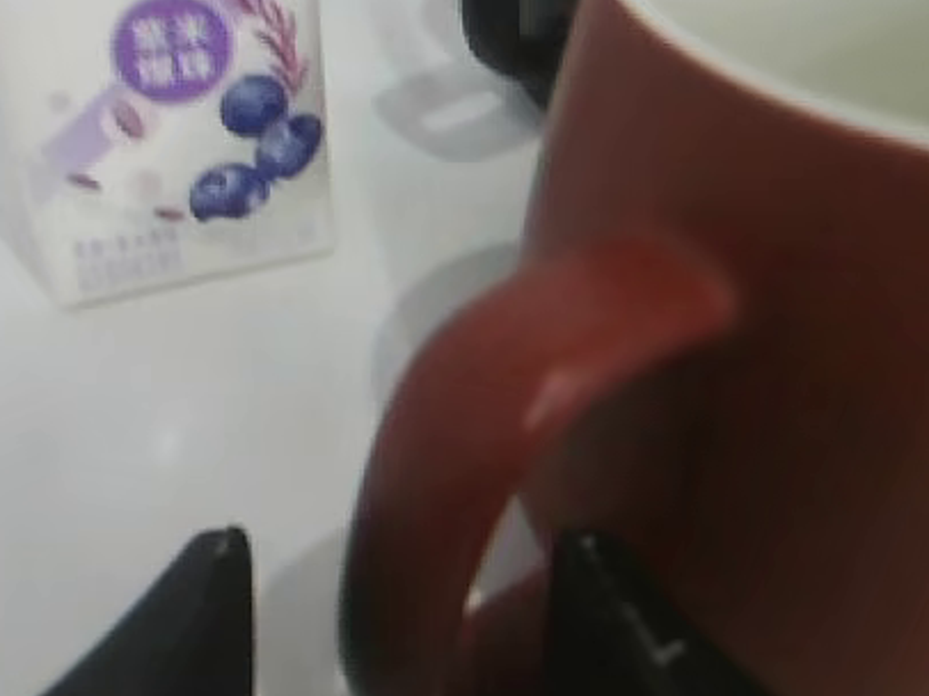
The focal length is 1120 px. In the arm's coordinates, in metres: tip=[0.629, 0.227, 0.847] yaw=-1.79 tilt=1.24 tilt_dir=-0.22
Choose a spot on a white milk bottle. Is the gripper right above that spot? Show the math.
White milk bottle: pixel (152, 49)
Spot straight below the gripper: (392, 603)
Offset right in the image: about -0.038 m
Offset up in the image: about 0.092 m
Image right, in the arm's axes = (cos(yaw), sin(yaw)) = (cos(-1.79), sin(-1.79)) = (-0.217, -0.976)
Image up, in the arm's axes = (-sin(yaw), cos(yaw)) = (0.976, -0.217)
Move = offset right * image right + offset up * image up = -0.038 * (-0.217, -0.976) + 0.092 * (0.976, -0.217) = (0.098, 0.017) m
New position = tip + move = (0.629, 0.227) + (0.098, 0.017) = (0.727, 0.244) m
Length of the move = sqrt(0.098^2 + 0.017^2) = 0.099 m
Lined up (within 0.02 m)? 0.099 >= 0.02, so no
